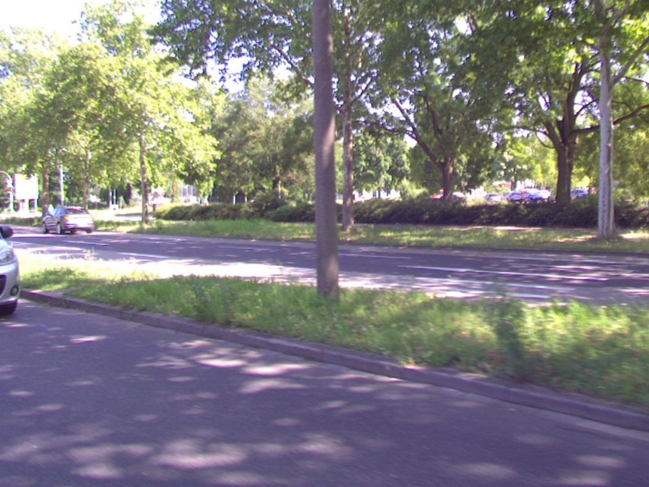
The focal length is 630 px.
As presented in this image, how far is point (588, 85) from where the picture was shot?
32.5m

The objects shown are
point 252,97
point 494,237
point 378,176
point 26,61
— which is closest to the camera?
point 494,237

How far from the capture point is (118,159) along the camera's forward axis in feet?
169

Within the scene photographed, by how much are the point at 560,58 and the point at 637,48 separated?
196 inches

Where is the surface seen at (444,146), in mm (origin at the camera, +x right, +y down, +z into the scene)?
(6342, -4974, 32776)

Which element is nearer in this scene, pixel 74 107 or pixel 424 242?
pixel 424 242

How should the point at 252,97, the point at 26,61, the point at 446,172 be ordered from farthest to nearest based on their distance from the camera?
the point at 26,61
the point at 252,97
the point at 446,172

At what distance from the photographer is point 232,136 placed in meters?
47.4

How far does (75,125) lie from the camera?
164 feet

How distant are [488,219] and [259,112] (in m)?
22.4

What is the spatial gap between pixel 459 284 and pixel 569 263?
4.49 metres

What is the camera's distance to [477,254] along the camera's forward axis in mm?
16018

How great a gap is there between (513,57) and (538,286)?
12.2 meters

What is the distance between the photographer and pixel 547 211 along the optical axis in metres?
28.0

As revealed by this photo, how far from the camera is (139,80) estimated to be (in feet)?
123

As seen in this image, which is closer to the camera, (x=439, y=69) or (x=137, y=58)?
(x=439, y=69)

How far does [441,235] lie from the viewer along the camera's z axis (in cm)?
2223

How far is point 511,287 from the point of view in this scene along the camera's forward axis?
927 cm

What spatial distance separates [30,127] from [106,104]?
807 centimetres

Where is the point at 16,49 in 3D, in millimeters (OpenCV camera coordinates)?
(-29137, -18020, 61792)

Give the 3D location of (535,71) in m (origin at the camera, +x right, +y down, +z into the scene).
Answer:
(9.74, -7.69, 28.11)

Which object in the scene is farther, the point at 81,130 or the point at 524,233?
the point at 81,130

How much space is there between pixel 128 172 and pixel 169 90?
14.8m
